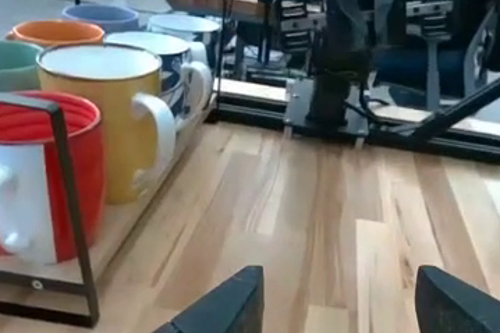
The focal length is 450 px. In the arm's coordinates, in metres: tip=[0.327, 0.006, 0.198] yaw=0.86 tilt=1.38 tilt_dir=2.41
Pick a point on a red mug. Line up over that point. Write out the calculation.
Red mug: at (29, 177)
Spot straight below the gripper: below the picture
Offset right in the picture ≈ -0.170 m
Offset up in the picture ≈ 0.158 m
Picture right, in the arm's axes = (cos(yaw), sin(yaw)) = (cos(0.86), sin(0.86)) = (0.652, 0.758)
Picture up, in the arm's axes = (-sin(yaw), cos(yaw)) = (-0.758, 0.652)
Move = offset right × picture right + offset up × picture up = -0.170 × (0.652, 0.758) + 0.158 × (-0.758, 0.652) = (-0.231, -0.026) m
Target = tip + move = (0.327, 0.006) + (-0.231, -0.026) = (0.096, -0.020) m
Distance to move = √((-0.231)² + (-0.026)²) = 0.232 m
Lined up to begin with (within 0.02 m)? 0.232 ≥ 0.02, so no
